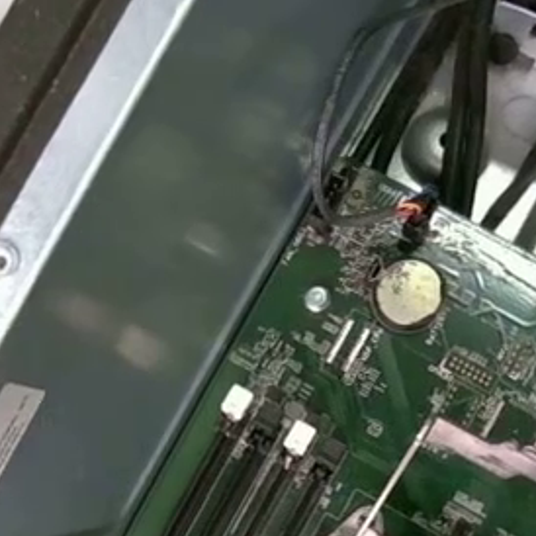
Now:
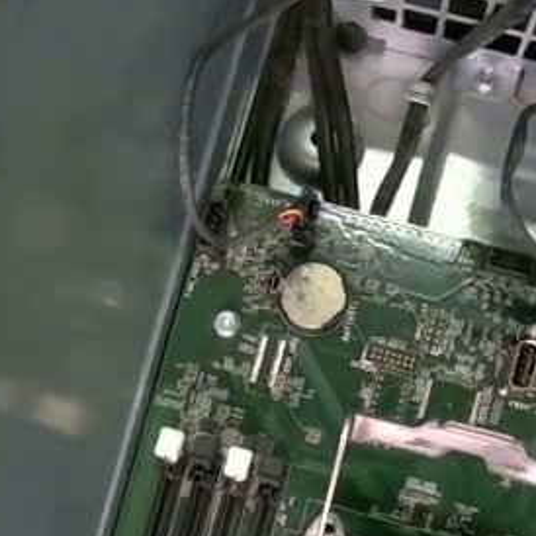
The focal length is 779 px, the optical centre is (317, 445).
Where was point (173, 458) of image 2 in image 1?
[236, 417]
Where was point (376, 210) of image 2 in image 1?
[486, 224]
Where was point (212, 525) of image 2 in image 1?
[255, 491]
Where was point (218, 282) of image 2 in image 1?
[317, 256]
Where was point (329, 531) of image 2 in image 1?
[372, 524]
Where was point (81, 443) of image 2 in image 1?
[151, 381]
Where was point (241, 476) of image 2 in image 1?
[299, 450]
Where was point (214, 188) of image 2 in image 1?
[335, 164]
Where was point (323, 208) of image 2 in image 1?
[438, 209]
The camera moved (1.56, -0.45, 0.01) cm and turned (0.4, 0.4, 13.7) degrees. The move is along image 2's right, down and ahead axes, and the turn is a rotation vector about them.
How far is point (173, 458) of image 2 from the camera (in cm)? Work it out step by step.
Match in image 1: (236, 417)
Lens distortion: small
Without the rotation = (236, 417) rotated by (-0.4, -0.4, -13.7) degrees = (227, 443)
Disparity in x = 227 − 173 = 54 px
Pixels from centre = 227 − 317 = -90 px
Depth = (focal length × move right − pixels from centre × move ahead) ÷ disparity = (779 × 1.56 − (-90) × 0.01) ÷ 54 = (1215.24 − (-0.9)) ÷ 54 = 1216.14 ÷ 54 = 22.5 cm
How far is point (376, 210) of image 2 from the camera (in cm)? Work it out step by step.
Match in image 1: (486, 224)
Lens distortion: small
Without the rotation = (486, 224) rotated by (-0.4, -0.4, -13.7) degrees = (424, 197)
Disparity in x = 424 − 376 = 48 px
Pixels from centre = 424 − 317 = 107 px
Depth = (focal length × move right − pixels from centre × move ahead) ÷ disparity = (779 × 1.56 − 107 × 0.01) ÷ 48 = (1215.24 − 1.07) ÷ 48 = 1214.17 ÷ 48 = 25.3 cm
